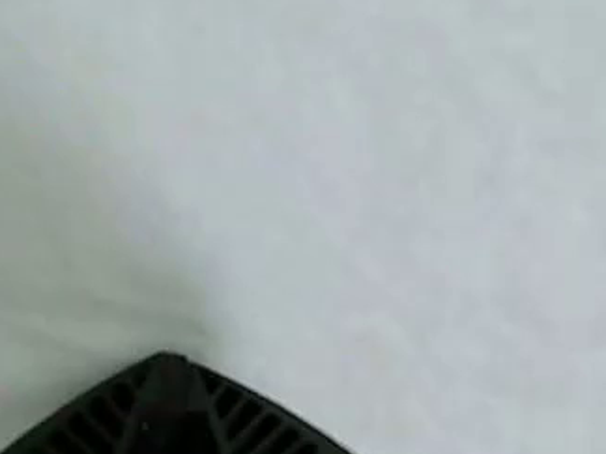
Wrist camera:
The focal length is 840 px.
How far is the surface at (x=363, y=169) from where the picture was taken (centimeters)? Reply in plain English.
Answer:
About 12 centimeters.
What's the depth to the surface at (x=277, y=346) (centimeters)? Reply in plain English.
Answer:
Roughly 13 centimeters.
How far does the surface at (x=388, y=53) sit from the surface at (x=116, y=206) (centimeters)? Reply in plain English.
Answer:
Approximately 4 centimeters.
